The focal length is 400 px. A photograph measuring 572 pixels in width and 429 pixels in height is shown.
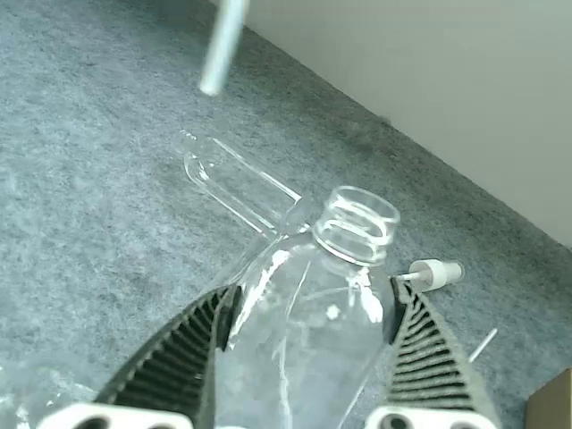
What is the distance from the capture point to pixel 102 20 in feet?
1.54

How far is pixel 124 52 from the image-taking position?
1.408 ft

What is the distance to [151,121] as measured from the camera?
35.2 centimetres

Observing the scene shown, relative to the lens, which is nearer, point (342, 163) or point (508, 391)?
point (508, 391)

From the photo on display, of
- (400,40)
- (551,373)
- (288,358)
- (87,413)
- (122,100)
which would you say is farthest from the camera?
(400,40)

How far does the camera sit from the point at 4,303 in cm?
20.0

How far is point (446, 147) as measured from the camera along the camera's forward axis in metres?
0.47

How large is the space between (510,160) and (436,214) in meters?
0.12

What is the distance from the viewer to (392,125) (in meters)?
0.50

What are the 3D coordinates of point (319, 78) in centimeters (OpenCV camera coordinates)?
(3.1, -18.3, 54.1)

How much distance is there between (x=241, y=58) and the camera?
1.675 ft

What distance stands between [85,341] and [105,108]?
0.22 m

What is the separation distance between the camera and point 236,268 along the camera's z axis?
26.3 cm

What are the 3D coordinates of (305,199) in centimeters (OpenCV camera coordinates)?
(0.8, -1.3, 33.9)

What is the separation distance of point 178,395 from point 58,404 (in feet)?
0.44

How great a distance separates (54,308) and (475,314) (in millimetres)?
277

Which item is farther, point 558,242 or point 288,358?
point 558,242

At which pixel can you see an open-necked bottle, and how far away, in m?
(304,349), 0.098 m
